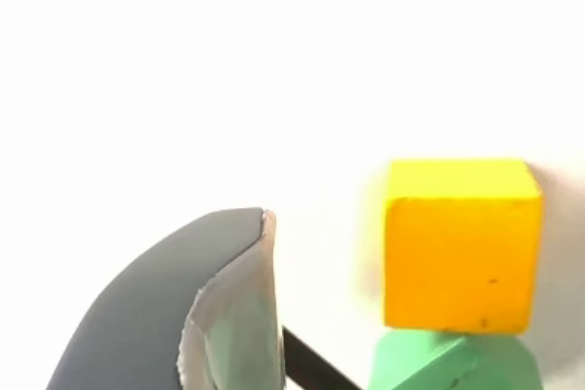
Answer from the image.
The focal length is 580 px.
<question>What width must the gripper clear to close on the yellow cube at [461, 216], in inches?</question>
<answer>1.5 inches</answer>
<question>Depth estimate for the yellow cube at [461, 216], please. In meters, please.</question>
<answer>0.150 meters</answer>
